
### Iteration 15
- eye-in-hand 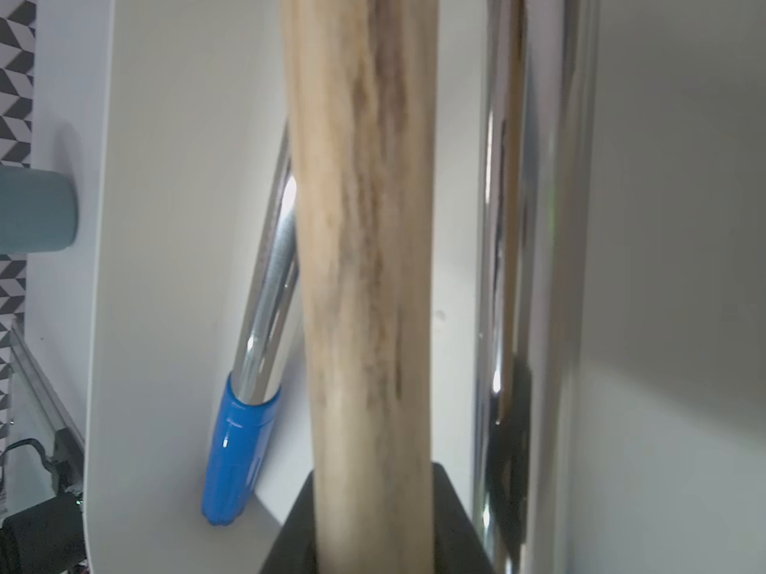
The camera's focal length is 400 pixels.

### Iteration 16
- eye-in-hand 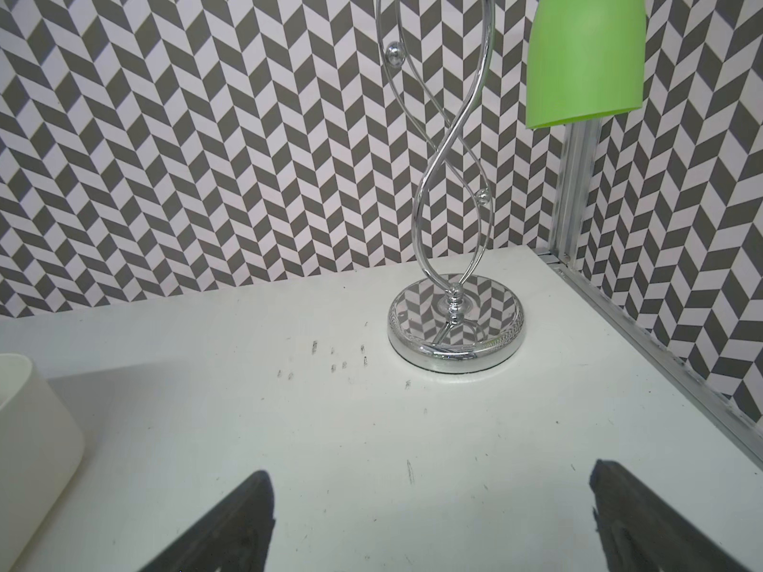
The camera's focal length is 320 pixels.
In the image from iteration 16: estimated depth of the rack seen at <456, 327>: 32.0 centimetres
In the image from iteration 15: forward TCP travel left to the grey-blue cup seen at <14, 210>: 25.4 centimetres
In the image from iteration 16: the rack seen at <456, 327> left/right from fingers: right by 5.2 centimetres
